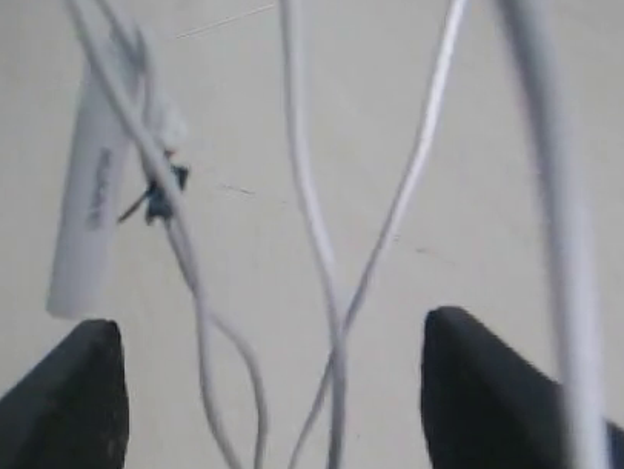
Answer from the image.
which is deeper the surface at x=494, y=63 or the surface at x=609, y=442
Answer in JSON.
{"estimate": "surface at x=494, y=63"}
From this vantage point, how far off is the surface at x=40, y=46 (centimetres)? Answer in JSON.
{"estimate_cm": 78.6}
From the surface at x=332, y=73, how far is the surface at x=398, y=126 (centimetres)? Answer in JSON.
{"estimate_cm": 10.4}
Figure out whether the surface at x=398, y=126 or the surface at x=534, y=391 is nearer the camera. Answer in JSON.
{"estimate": "surface at x=534, y=391"}
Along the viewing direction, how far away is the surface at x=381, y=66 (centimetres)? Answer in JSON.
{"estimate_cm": 64.9}
